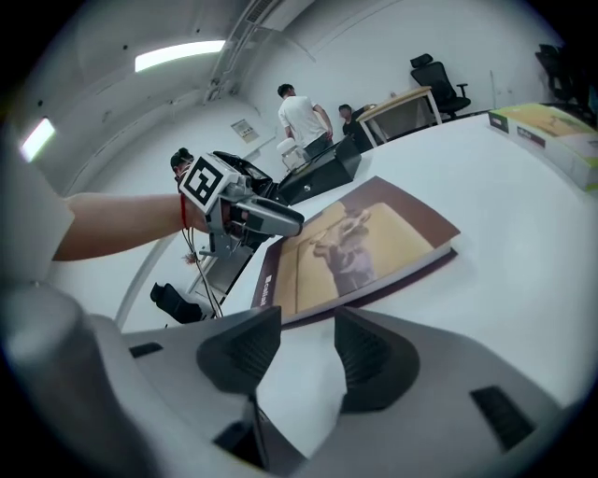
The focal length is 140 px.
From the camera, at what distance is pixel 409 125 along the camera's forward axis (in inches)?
67.03

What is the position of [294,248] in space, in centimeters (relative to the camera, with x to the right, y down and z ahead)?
(-1.5, 1.6, 21.1)

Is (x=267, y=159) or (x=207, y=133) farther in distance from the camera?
(x=267, y=159)

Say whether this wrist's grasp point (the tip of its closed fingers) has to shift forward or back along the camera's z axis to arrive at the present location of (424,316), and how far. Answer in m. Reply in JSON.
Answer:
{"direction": "back", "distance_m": 0.024}

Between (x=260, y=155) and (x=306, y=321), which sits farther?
(x=260, y=155)

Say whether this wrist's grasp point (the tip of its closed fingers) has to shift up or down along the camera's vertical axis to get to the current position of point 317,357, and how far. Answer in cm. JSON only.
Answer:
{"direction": "down", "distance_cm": 6.5}

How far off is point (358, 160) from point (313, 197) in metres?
0.165

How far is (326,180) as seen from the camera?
0.337 meters

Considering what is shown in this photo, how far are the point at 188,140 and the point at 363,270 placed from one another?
3.154m

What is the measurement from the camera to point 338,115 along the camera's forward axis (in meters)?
2.143

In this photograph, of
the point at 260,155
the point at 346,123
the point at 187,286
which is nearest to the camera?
the point at 187,286

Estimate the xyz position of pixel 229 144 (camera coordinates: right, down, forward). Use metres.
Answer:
(-1.471, -1.829, 2.250)

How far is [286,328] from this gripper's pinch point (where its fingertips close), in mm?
83

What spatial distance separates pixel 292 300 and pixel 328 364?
74 millimetres

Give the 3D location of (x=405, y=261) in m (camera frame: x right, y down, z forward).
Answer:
(0.080, 0.019, 0.097)

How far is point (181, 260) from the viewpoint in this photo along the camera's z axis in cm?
173.7

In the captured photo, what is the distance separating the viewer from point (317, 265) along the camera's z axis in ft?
0.520

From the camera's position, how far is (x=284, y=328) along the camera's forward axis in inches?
6.39

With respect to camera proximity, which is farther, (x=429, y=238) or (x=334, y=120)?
(x=334, y=120)

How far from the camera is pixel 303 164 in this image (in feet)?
1.340

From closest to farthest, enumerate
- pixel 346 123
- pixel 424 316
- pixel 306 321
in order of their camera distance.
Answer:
pixel 424 316, pixel 306 321, pixel 346 123

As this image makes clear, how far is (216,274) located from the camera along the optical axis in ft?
6.859

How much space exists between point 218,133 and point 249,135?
2.171 ft

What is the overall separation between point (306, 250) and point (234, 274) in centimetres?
252.8

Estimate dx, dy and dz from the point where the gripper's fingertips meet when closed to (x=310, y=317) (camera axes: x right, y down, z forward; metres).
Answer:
(0.014, 0.040, 0.044)

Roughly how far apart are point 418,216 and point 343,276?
93 millimetres

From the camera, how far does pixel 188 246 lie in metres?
1.819
